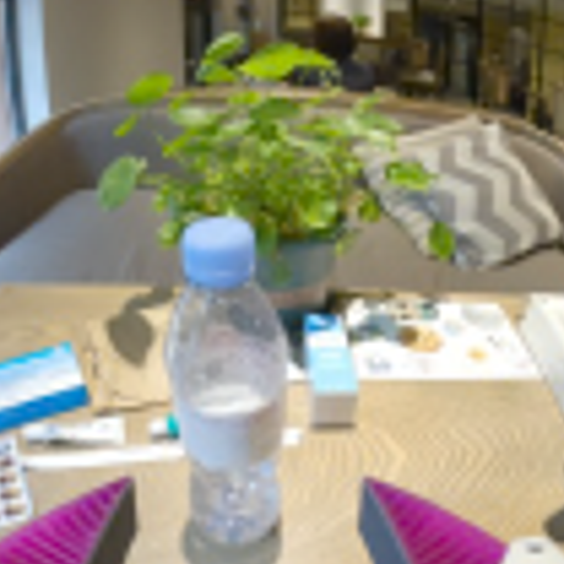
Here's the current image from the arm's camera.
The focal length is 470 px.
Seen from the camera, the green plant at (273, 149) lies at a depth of 0.40 m.
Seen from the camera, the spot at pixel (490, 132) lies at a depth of 1.28 m.
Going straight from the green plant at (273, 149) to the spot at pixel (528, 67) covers 6.56 m.
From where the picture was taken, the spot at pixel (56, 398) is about 0.37 m away.
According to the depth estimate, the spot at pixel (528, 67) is 5.28 m from the camera.
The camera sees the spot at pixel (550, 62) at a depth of 5.16 m.
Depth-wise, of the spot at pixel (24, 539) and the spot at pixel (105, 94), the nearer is the spot at pixel (24, 539).
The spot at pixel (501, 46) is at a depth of 5.24 m.
